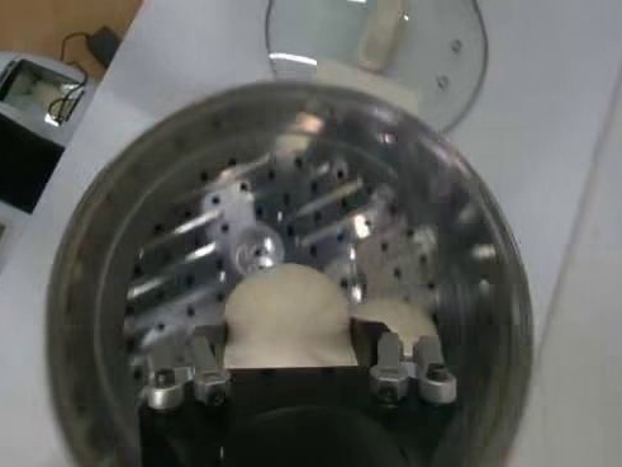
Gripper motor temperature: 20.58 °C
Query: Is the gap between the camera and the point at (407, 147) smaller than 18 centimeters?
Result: No
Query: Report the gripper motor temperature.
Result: The gripper motor temperature is 20.58 °C.
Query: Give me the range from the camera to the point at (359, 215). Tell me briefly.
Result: The camera is 33.8 centimeters from the point at (359, 215).
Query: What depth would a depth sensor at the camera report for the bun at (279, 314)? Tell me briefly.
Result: The depth is 23.1 centimeters.
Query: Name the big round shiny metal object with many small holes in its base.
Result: A steamer pan
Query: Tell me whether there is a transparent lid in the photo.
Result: Yes, there is a transparent lid on the table.
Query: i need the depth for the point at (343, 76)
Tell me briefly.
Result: The depth is 32.9 centimeters.
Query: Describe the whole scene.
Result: A gripper is over a shiny round metal pan with holes in its base, with a pale, rounded bun-like item between its jaws. The pan sits on a white surface with a clear glass lid nearby. A black and silver device is partly visible at the left edge.
